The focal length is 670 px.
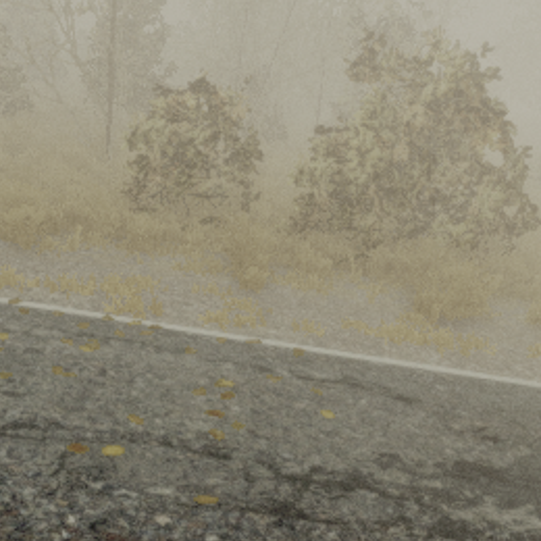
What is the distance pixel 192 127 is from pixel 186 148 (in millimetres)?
330

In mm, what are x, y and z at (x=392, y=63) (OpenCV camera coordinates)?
(1840, -3091, 10956)

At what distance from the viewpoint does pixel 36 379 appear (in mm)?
5145

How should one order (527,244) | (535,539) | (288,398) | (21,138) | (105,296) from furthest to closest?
1. (21,138)
2. (527,244)
3. (105,296)
4. (288,398)
5. (535,539)

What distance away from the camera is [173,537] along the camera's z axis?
11.9 ft

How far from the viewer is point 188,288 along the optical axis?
27.4 feet

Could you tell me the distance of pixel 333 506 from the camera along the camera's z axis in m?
4.15

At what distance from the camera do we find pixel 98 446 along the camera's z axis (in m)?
4.37

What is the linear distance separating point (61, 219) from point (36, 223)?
5.38ft

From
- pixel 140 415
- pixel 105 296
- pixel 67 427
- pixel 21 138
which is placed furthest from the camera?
pixel 21 138

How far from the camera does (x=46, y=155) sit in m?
13.3

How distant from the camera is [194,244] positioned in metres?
9.92

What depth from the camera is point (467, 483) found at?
15.3 feet

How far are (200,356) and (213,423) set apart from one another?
1.25 m

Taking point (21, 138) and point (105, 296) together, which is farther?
point (21, 138)

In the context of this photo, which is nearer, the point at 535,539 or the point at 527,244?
the point at 535,539

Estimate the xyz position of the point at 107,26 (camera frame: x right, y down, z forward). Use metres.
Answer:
(-4.12, -5.95, 17.50)

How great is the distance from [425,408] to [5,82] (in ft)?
52.0

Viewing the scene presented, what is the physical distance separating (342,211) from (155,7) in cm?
973

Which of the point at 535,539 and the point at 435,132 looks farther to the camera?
the point at 435,132

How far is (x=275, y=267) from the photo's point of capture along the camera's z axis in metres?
9.77

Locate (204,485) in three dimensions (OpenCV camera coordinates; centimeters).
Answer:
(-43, 140, 414)

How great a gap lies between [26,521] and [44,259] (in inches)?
216
